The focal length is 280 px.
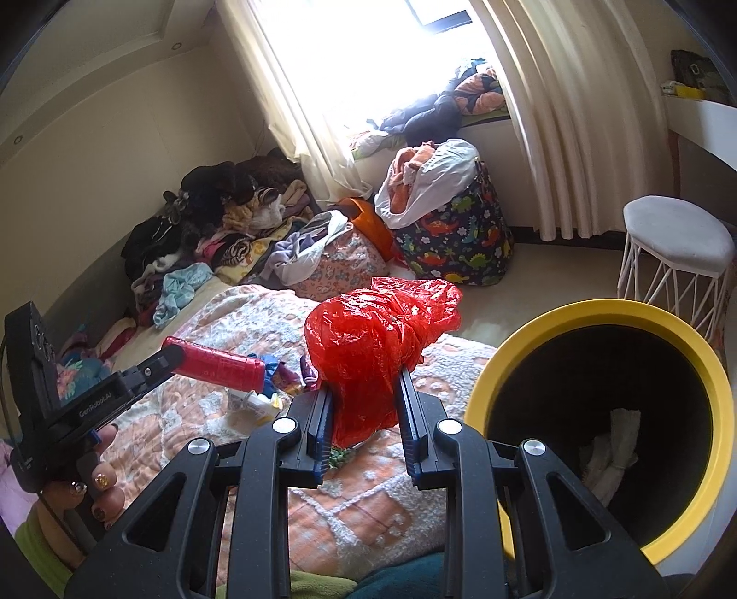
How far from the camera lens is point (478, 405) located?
0.21m

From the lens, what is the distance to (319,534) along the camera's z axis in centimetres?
17.9

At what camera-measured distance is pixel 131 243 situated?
4.458ft

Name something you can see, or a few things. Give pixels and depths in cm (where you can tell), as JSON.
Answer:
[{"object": "white stool", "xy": [677, 244]}, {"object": "bin", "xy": [599, 314], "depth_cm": 22.2}]

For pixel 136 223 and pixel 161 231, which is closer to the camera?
pixel 161 231

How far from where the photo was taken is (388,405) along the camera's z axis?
10.6cm

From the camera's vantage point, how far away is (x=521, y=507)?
0.05 metres

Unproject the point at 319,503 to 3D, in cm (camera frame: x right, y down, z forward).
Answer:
(-4.3, 18.3, 20.7)

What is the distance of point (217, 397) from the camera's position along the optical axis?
396 mm

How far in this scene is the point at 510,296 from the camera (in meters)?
1.05

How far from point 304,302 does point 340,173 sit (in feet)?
4.28

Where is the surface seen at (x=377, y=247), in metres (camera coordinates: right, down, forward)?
(0.066, -0.321, 1.636)

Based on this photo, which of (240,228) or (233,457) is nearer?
(233,457)

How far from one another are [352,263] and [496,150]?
36.04 inches

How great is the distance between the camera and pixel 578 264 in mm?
981

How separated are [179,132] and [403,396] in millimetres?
2842

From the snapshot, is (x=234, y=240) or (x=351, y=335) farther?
(x=234, y=240)

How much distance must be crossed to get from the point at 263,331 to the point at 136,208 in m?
2.26
